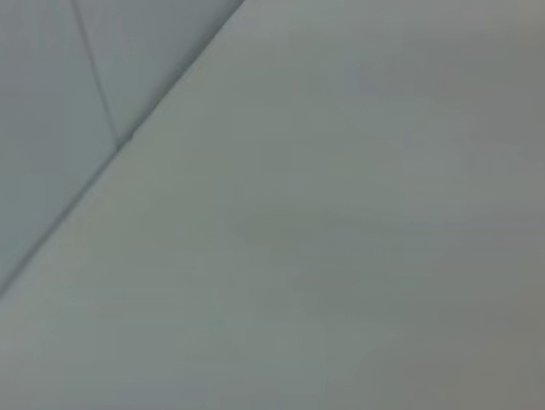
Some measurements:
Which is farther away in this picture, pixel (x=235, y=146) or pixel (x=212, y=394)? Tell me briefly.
Of the pair pixel (x=235, y=146) and pixel (x=212, y=394), the one farther out is pixel (x=235, y=146).
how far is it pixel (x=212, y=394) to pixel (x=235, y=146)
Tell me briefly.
Measured in 3D, the distance from pixel (x=212, y=394) to pixel (x=235, y=146) is 17.4cm.
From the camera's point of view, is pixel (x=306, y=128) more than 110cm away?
nope
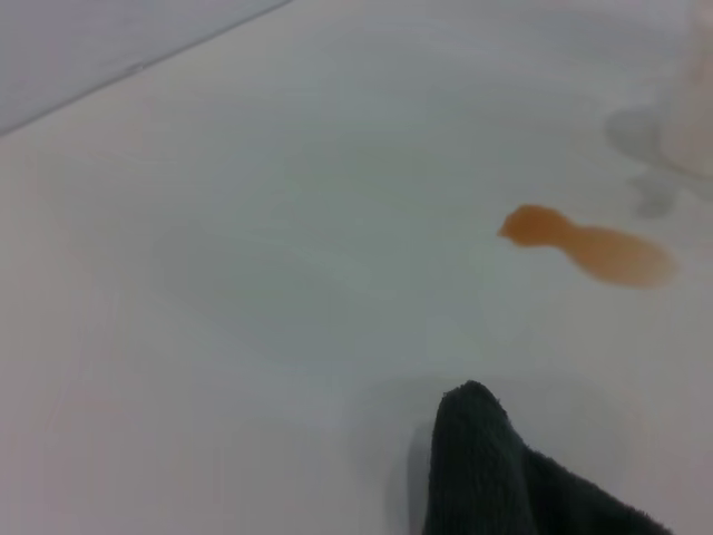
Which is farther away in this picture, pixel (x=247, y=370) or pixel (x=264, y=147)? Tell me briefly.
Of the pair pixel (x=247, y=370) and pixel (x=264, y=147), the one farther out is pixel (x=264, y=147).
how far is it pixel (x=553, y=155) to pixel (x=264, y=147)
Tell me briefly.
Measured in 3D, the distance from pixel (x=553, y=155) to pixel (x=264, y=147) is 16.9cm.
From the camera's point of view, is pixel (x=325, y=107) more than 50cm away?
nope
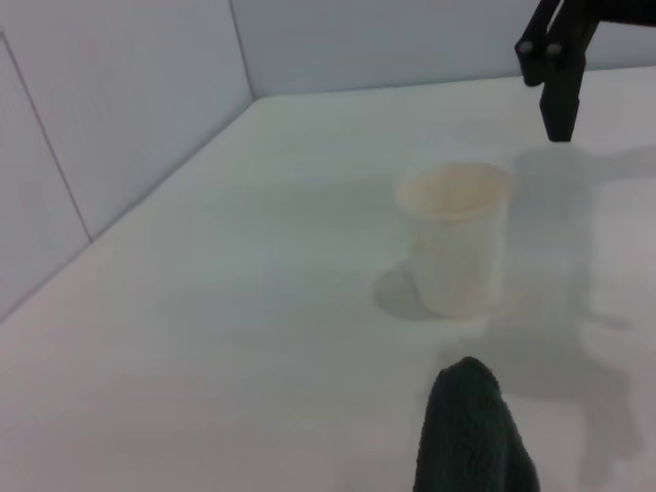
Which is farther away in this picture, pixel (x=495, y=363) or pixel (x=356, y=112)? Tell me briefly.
Of the pair pixel (x=495, y=363) and pixel (x=356, y=112), the one farther out is pixel (x=356, y=112).
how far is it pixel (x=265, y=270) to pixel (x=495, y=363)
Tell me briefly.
Measured in 3D, the distance from pixel (x=265, y=270) to pixel (x=495, y=363) is 19.6cm.
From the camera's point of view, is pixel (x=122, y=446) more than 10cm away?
yep
